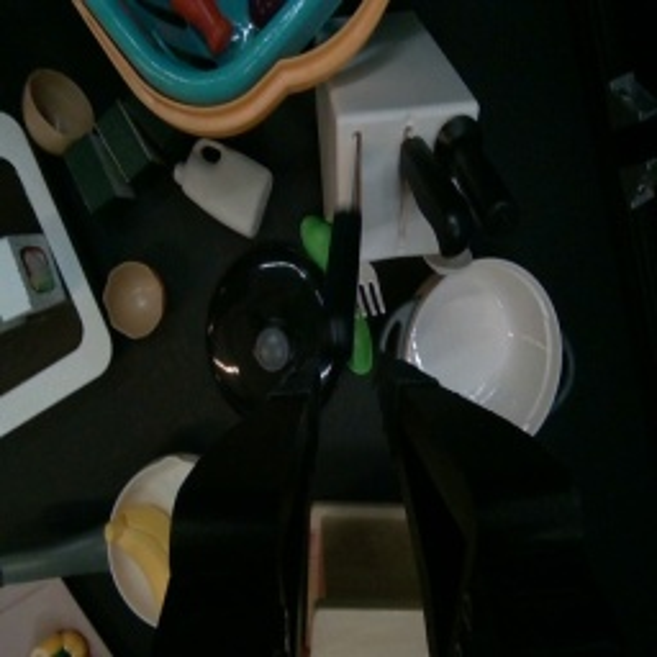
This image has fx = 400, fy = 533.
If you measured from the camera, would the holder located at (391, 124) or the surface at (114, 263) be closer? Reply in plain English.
For the holder located at (391, 124) versus the surface at (114, 263), closer to the camera is the holder located at (391, 124).
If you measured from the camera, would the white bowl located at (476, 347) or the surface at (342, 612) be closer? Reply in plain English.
For the white bowl located at (476, 347) versus the surface at (342, 612), closer to the camera is the surface at (342, 612).
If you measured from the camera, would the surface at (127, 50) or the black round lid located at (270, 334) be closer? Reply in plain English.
For the surface at (127, 50) versus the black round lid located at (270, 334), closer to the camera is the surface at (127, 50).
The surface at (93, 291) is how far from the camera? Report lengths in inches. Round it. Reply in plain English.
The surface at (93, 291) is at a depth of 11 in.
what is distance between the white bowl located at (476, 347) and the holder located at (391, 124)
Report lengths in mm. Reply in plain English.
The distance of the white bowl located at (476, 347) from the holder located at (391, 124) is about 187 mm.
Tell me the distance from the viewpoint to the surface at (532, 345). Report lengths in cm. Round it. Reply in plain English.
From where the picture was taken, the surface at (532, 345) is about 30 cm away.
